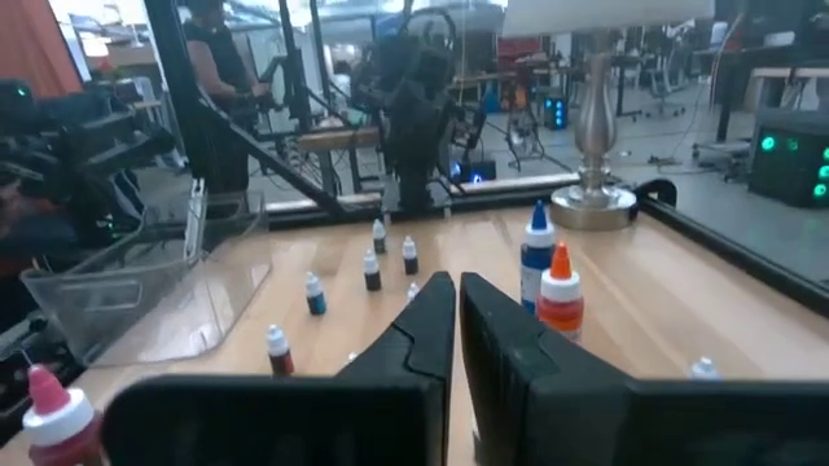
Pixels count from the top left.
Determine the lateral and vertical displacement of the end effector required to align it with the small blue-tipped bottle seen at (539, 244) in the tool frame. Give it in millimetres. Right 108 mm, then down 97 mm.
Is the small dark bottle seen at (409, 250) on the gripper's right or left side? Left.
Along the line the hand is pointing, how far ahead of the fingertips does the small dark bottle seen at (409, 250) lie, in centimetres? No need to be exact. Roughly 40 cm.
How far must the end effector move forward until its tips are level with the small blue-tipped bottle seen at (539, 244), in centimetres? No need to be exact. Roughly 27 cm.
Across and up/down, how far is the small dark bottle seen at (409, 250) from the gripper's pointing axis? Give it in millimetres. Left 17 mm, then down 159 mm.
